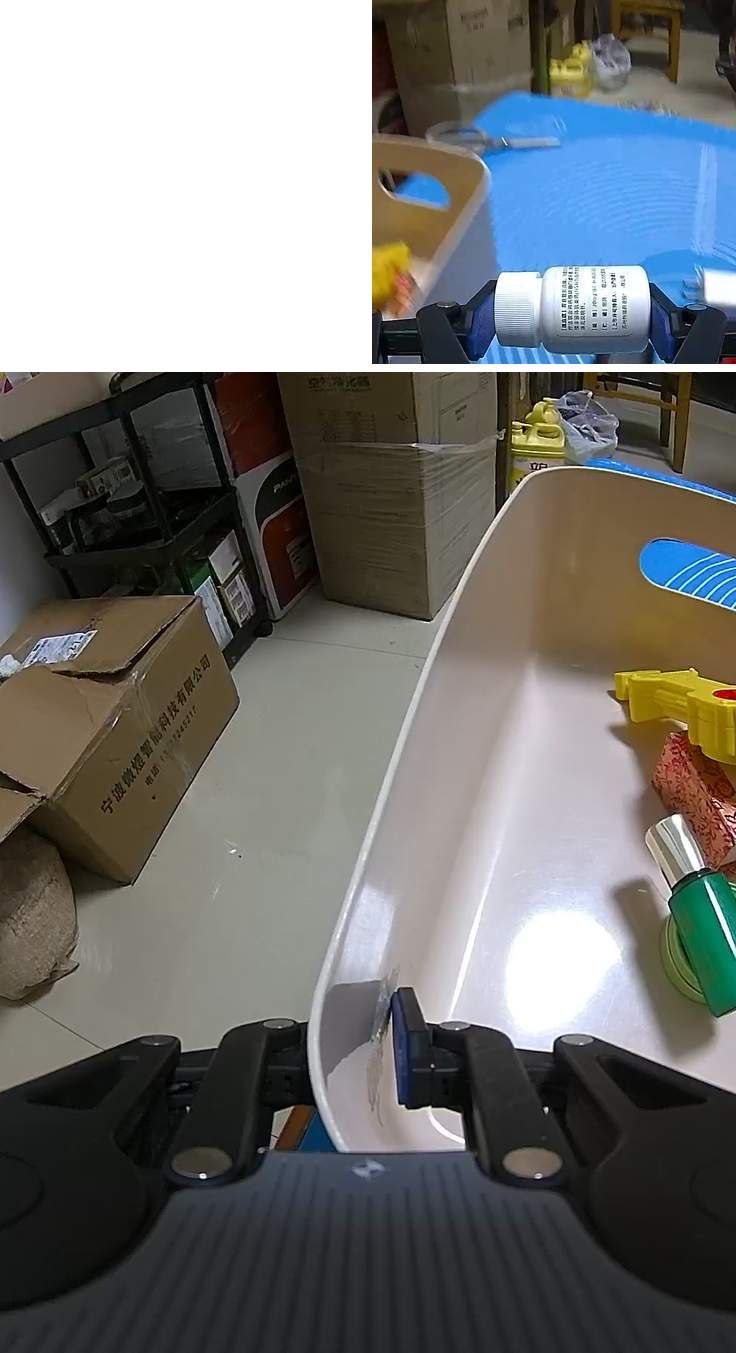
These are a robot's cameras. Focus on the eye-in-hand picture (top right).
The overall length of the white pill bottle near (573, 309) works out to 0.051 m.
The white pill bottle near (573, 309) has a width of 0.030 m.
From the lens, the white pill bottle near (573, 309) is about 0.114 m away.
